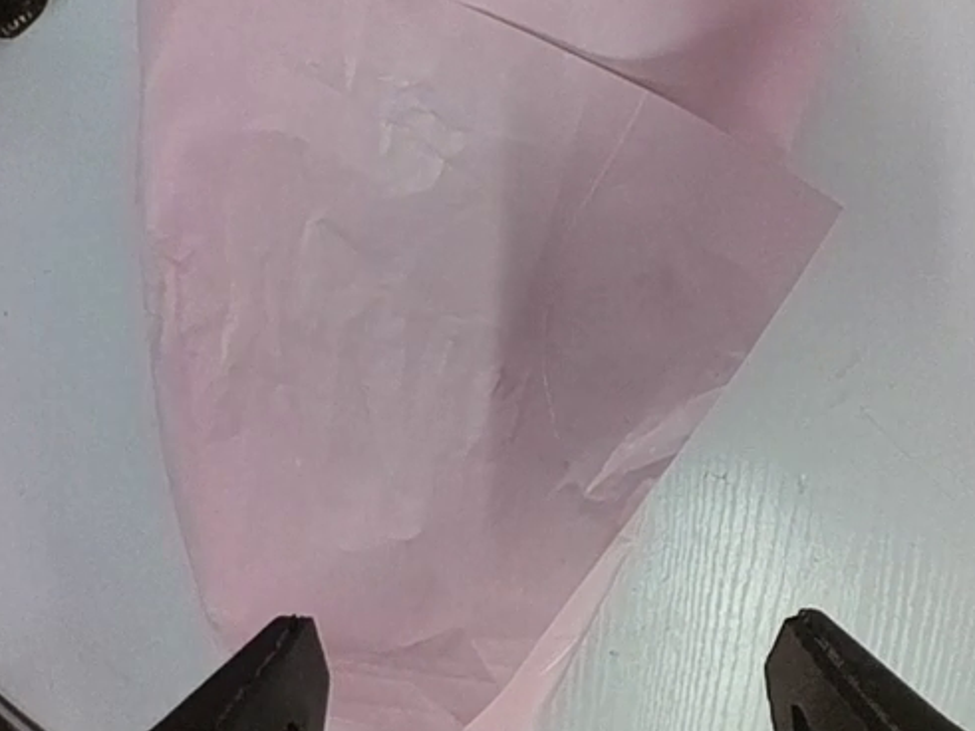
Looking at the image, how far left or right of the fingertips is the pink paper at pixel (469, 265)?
Roughly 2.2 cm to the left.
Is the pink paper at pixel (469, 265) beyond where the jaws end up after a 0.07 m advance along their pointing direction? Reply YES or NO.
YES
